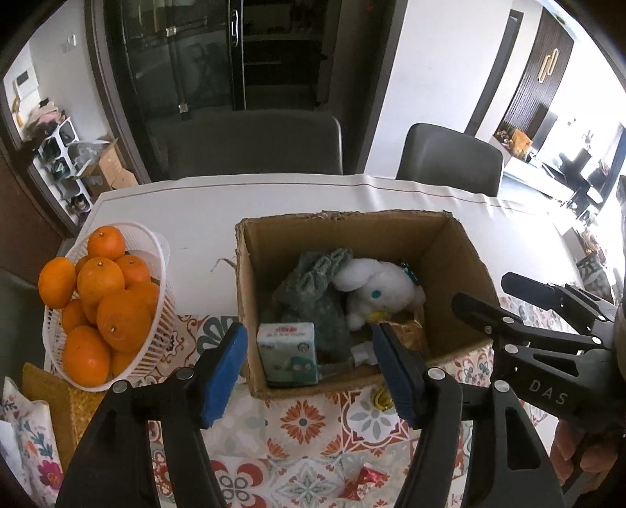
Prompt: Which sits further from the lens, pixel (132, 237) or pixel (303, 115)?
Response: Pixel (303, 115)

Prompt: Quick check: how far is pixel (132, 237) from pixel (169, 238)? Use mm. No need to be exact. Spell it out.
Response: Seventy-four millimetres

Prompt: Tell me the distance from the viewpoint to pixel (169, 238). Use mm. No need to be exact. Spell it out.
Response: Three hundred sixty-seven millimetres

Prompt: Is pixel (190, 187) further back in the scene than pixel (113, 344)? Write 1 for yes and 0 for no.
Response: 1

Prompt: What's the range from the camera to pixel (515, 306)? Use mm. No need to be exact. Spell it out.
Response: Three hundred fifty-one millimetres

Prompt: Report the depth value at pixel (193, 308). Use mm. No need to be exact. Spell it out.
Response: Three hundred eleven millimetres

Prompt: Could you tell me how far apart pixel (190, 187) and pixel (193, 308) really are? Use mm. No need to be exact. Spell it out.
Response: Two hundred sixty-five millimetres

